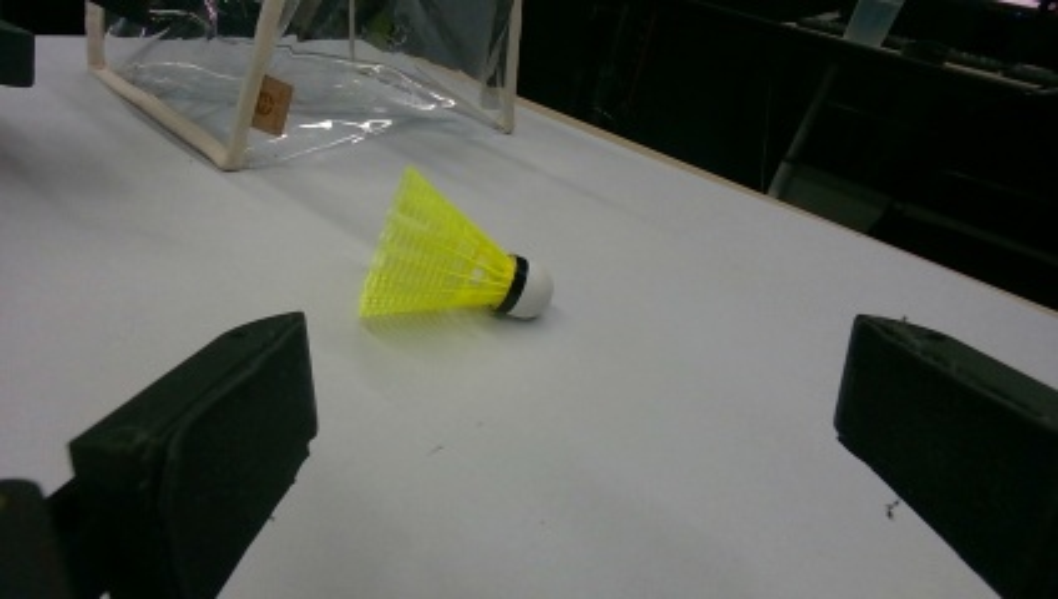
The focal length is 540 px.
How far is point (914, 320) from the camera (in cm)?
33.4
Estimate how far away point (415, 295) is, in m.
0.224
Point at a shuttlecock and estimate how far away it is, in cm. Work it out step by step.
Pixel: (452, 263)
Edge pixels: (379, 239), (550, 301)
Size in pixels = sqrt((550 - 379)^2 + (301 - 239)^2) = 182 px
True size: about 8.1 cm
Distance from the camera = focal length * true size / size in pixels = 540 * 8.1 / 182 = 24.0 cm
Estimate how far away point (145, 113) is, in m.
0.367
